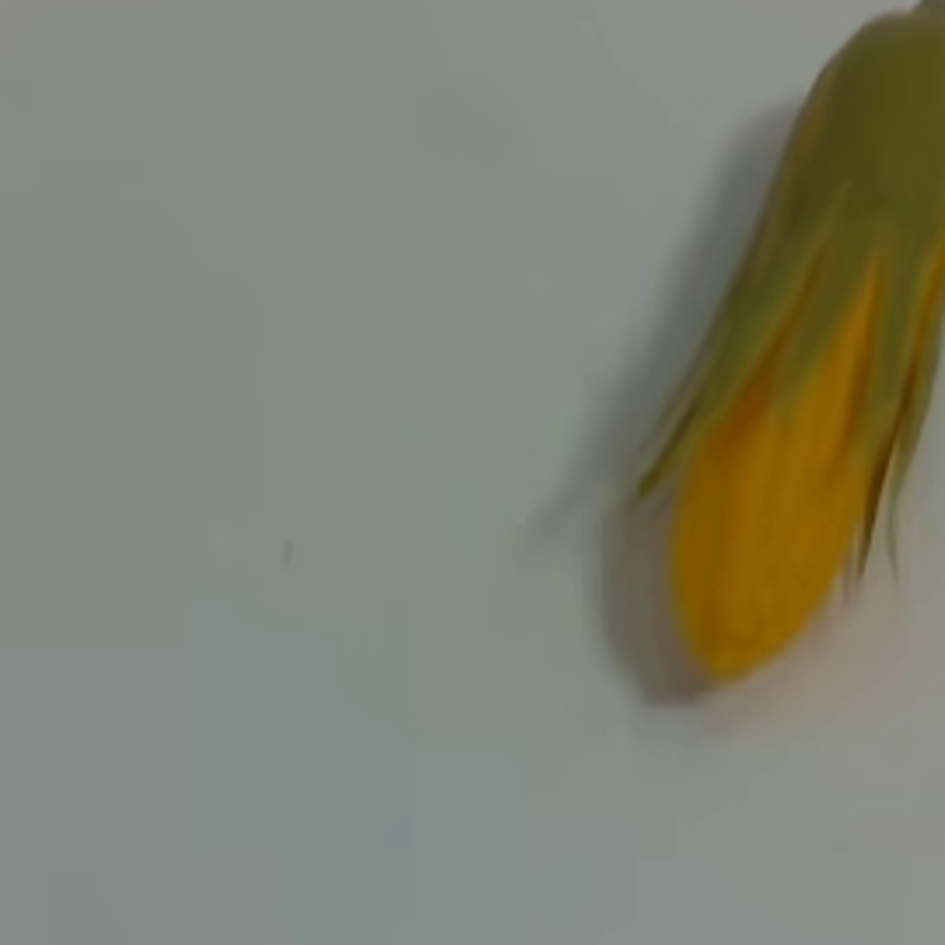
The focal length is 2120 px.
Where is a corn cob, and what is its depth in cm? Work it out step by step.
Position in the image: (831, 348)
Edge pixels: (724, 295), (933, 385)
Size in the image = √((933 - 724)² + (385 - 295)²) = 228 px
Real size ≈ 4.9 cm
Depth = focal length · real size / size in the image = 2120 · 4.9 / 228 = 45.6 cm
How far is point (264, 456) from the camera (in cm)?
48.8
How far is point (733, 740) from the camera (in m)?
0.428
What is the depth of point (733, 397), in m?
0.425
